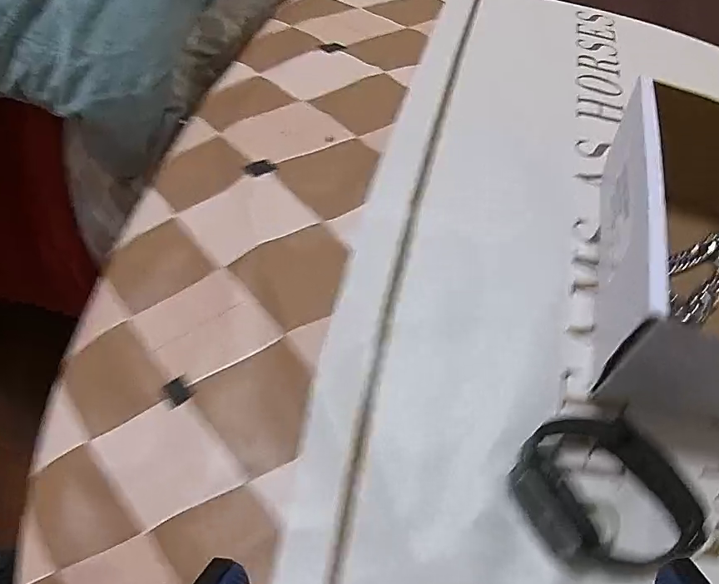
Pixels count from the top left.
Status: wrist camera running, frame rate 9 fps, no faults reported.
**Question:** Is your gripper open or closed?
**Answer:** open

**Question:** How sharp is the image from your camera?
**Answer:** The image is somewhat blurry, especially around the black band in the foreground.

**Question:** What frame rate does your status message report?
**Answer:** 9 fps

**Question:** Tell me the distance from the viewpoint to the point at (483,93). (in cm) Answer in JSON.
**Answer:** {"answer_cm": 28.0}

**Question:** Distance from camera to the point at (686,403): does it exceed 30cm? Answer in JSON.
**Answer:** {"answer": false}

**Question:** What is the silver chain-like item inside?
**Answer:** an open box

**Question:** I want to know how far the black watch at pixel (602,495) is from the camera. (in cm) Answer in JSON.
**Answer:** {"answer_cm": 16.3}

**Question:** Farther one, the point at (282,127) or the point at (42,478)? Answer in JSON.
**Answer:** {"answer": "point at (282,127)"}

